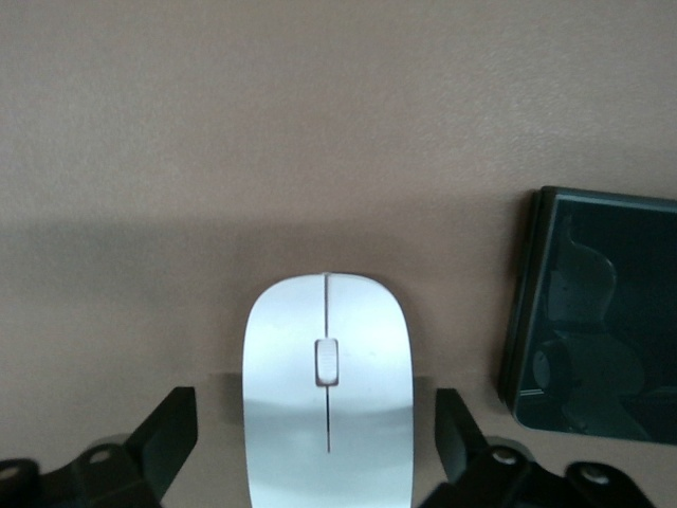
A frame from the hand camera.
gripper cam: up or down to line up with the mouse?
In the picture, up.
How far left/right must the TCP travel to sit in line with the mouse? In cm, please.
Maybe 0.6 centimeters to the right.
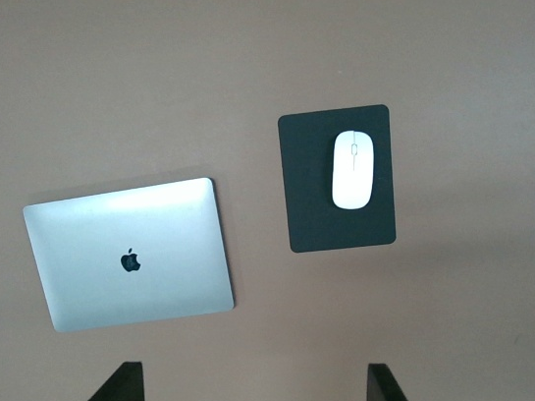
gripper cam: up or down to line up with the mouse?
In the picture, up.
How far left/right must the TCP travel to sit in line with the mouse? In cm, please.
Maybe 11.6 centimeters to the right.
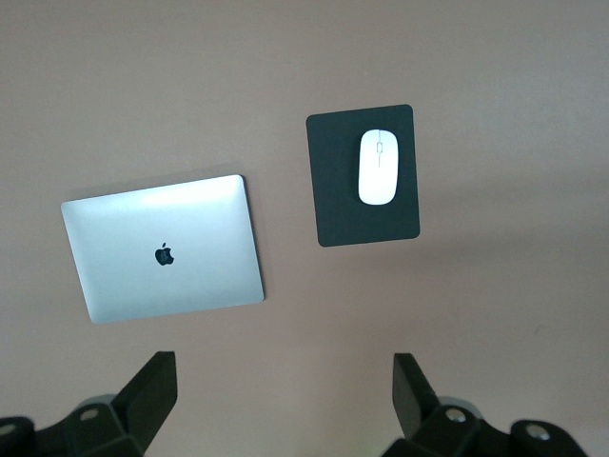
gripper cam: up or down to line up with the white mouse?
In the picture, up.
How far left/right must the TCP travel to sit in line with the white mouse? In cm, please.
Maybe 11.5 centimeters to the right.
